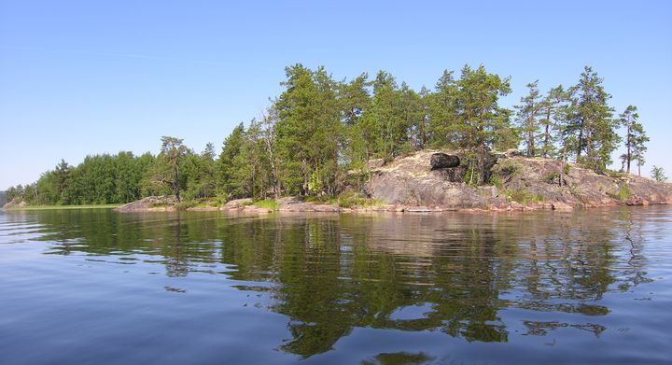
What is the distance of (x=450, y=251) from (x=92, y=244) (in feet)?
68.7

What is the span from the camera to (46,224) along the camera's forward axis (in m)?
43.2

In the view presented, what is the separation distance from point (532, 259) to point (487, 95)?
56.5 meters

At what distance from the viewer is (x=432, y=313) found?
8281 mm

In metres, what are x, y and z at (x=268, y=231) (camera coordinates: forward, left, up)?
(27.77, 4.93, -3.60)

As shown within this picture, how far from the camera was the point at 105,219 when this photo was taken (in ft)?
164

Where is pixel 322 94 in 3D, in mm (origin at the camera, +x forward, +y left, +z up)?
(72500, 2572, 16676)

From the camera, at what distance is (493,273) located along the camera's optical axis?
12117mm

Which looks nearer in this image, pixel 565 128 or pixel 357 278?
pixel 357 278

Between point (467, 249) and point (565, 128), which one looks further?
point (565, 128)

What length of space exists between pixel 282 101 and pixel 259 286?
67403mm

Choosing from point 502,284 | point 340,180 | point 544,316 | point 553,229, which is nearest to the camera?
point 544,316

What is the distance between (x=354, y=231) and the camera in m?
27.2

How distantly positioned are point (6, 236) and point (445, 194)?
50953 millimetres

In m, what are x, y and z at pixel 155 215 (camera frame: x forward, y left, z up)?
(62.97, 29.82, -5.39)

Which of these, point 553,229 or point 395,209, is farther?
point 395,209

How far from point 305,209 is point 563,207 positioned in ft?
128

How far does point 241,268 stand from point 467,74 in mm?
68049

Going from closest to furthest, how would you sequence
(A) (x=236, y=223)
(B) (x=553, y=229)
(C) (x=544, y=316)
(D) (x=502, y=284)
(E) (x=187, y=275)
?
1. (C) (x=544, y=316)
2. (D) (x=502, y=284)
3. (E) (x=187, y=275)
4. (B) (x=553, y=229)
5. (A) (x=236, y=223)

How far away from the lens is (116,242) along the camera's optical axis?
23.9m

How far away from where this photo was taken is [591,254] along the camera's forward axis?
15.2 meters

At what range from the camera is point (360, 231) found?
2639 cm

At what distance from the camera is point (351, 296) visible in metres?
9.78
